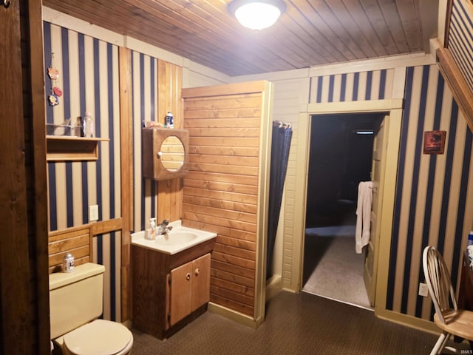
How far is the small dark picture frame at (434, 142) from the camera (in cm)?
259.6
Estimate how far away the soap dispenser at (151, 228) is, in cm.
271.1
